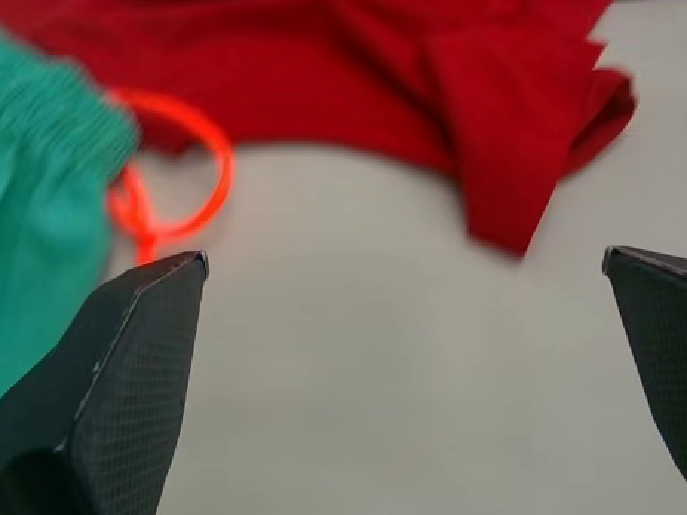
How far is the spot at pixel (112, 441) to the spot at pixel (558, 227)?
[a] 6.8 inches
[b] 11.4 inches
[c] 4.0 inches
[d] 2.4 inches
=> a
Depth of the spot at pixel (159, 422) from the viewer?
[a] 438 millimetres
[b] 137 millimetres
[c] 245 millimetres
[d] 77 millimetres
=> d
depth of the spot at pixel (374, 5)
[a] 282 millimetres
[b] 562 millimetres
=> a
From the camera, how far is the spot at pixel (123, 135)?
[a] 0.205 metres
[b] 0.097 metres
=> a
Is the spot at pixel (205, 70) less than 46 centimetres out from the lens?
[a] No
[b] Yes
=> b
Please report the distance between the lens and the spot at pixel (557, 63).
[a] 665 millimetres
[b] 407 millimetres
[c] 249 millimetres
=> c
